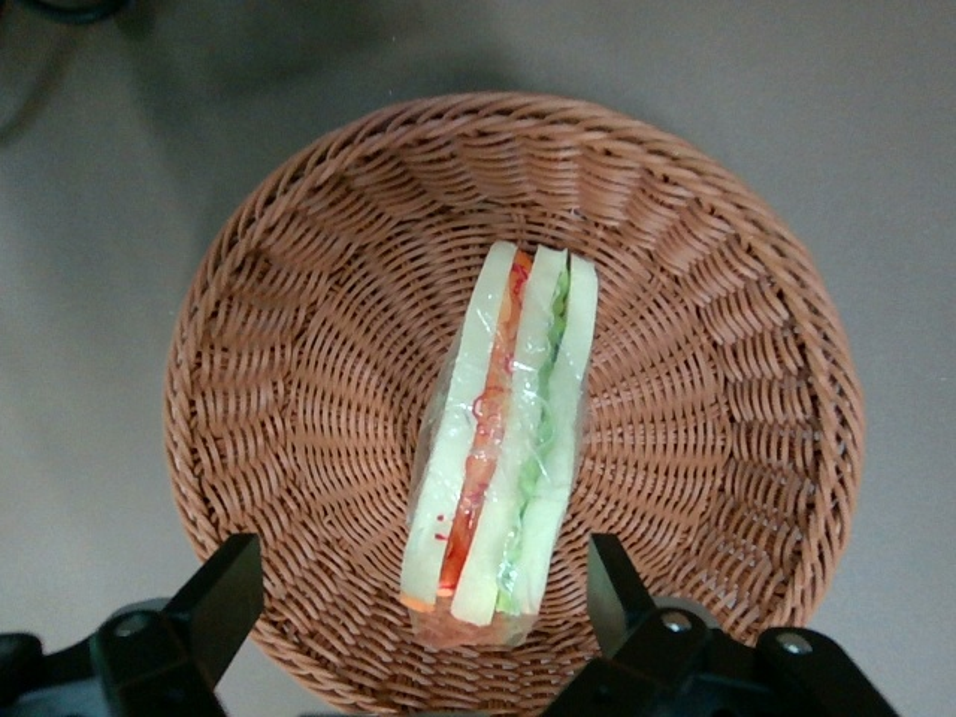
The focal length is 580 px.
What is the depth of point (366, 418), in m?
0.297
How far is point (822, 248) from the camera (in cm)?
26.2
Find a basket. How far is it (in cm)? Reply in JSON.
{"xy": [323, 309], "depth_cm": 28.9}
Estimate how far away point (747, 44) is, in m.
0.253
